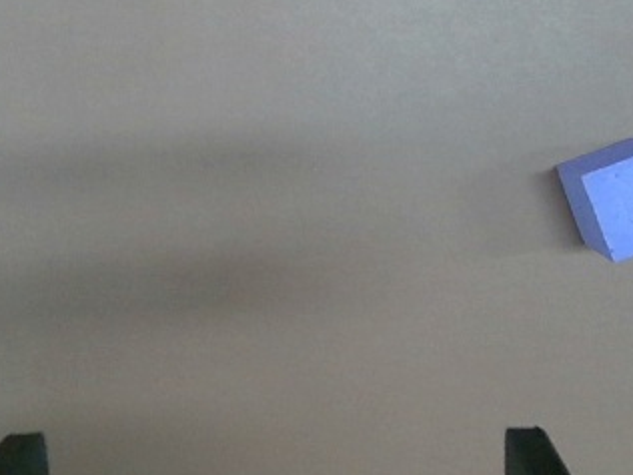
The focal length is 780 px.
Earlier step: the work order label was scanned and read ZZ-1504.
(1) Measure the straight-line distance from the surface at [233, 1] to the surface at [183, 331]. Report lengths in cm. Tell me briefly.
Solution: About 24.1 centimetres apart.
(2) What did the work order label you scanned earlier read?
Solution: The work order label read ZZ-1504.
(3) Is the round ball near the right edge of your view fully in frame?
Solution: It isn't a ball but a block with flat faces and straight edges, and it's cut off by the right edge.
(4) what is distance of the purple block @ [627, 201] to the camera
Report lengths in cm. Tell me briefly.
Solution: Around 48.9 centimetres.
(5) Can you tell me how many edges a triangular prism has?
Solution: A triangular prism has nine edges.
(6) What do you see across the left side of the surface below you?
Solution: Soft, blurry dark shadow bands
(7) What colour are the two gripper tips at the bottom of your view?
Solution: Black or very dark grey
